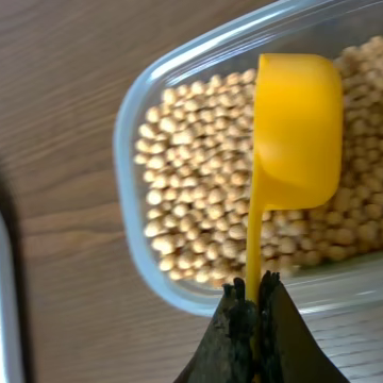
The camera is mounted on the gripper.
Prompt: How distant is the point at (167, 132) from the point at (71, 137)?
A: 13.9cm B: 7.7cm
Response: A

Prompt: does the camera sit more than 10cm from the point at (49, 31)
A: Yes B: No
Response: A

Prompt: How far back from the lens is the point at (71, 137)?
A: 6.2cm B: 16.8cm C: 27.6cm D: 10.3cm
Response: C

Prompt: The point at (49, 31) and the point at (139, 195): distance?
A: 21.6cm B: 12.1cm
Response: A

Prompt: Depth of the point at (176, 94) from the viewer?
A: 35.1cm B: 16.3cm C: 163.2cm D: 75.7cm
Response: B

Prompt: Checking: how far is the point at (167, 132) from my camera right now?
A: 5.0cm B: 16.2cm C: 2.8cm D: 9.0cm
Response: B

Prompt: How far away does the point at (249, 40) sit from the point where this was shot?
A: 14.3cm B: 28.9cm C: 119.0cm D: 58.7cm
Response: A

